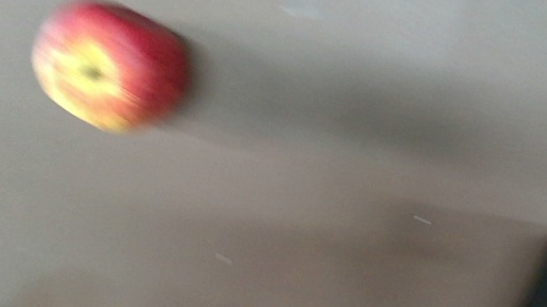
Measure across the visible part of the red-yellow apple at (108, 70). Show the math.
Real size ~ 6.6 cm
Edge pixels: (83, 120), (137, 13)
Size in the image = sqrt((137 - 83)**2 + (120 - 13)**2) = 120 px
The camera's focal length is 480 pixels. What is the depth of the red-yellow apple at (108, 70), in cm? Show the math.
Distance = focal length * real size / size in the image = 480 * 6.6 / 120 = 26.4 cm
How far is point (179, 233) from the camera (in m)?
0.343
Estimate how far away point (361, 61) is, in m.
0.283
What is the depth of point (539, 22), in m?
0.263
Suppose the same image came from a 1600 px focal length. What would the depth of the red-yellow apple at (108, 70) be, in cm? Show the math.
Distance = focal length * real size / size in the image = 1600 * 6.6 / 120 = 88.0 cm
